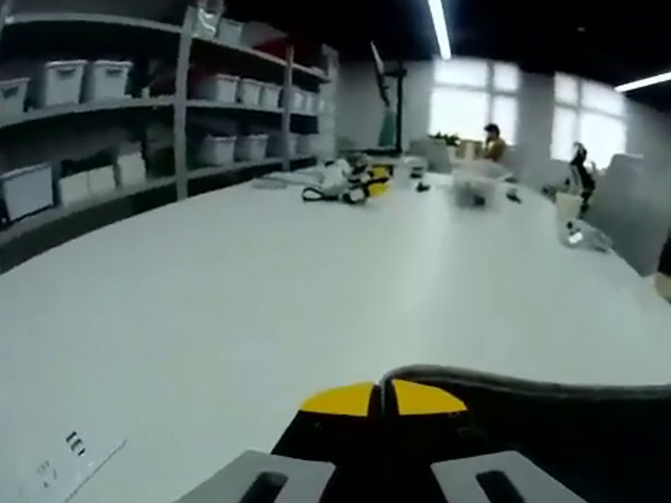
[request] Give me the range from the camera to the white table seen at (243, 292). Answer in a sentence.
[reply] The camera is separated from the white table seen at (243, 292) by 1.2ft.
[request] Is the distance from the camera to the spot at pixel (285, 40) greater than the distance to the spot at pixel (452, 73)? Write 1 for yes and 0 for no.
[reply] 0
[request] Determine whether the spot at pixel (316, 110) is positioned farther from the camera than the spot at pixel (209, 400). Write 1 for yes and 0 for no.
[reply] 1
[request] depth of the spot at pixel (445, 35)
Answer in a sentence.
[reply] The distance between the lens and the spot at pixel (445, 35) is 10.8ft.
